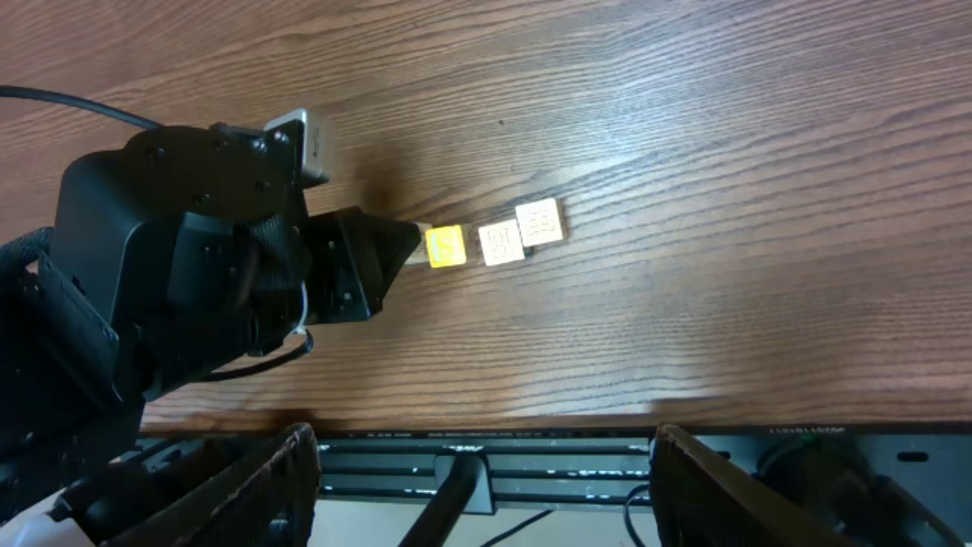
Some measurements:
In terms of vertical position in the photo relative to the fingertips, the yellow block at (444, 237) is further up.
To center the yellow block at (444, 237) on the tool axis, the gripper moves 31 mm left and 63 mm down.
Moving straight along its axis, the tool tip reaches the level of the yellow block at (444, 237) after 285 mm.
